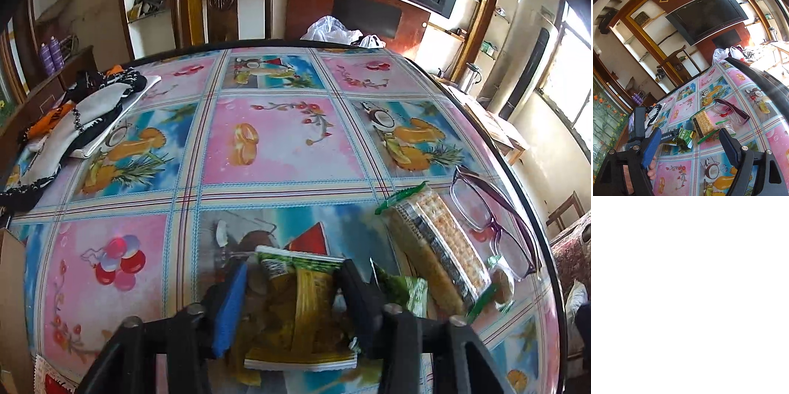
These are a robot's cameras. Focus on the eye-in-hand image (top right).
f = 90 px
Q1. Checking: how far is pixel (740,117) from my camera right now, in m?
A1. It's 0.184 meters away.

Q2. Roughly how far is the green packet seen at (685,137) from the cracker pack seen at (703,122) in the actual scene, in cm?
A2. Around 6.3 centimeters.

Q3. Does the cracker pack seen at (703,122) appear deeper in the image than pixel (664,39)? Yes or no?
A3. No.

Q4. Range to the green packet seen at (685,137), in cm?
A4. Around 22.7 centimeters.

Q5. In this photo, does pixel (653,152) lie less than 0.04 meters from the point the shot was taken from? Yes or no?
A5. No.

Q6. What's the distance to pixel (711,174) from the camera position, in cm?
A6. Roughly 13.3 centimeters.

